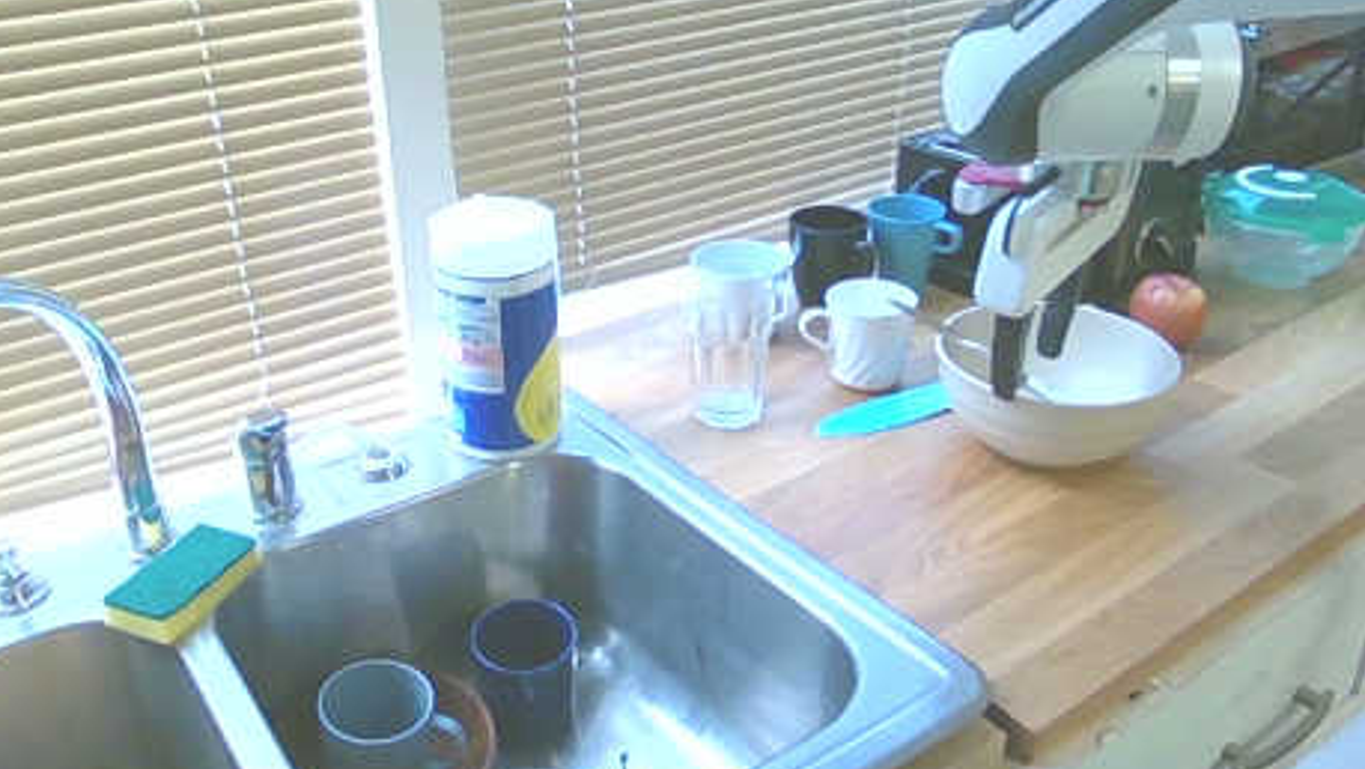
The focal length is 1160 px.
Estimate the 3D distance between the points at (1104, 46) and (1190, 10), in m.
0.05
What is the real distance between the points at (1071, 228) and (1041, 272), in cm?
5.3
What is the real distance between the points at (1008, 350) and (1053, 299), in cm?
9.6
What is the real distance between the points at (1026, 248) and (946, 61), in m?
0.15
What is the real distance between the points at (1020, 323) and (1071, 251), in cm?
6.7
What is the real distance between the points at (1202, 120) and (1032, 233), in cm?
13.3
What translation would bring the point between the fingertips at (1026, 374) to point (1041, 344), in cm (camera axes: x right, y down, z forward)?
2.3, -2.3, 2.5
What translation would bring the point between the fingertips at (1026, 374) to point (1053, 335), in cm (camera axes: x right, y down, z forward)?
2.8, -3.1, 1.4
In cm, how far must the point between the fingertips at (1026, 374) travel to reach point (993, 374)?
5.7
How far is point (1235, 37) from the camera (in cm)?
68.7
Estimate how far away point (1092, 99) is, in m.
0.68
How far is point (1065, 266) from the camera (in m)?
0.86
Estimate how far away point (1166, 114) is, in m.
0.69
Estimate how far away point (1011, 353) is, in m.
0.87
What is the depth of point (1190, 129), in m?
0.69
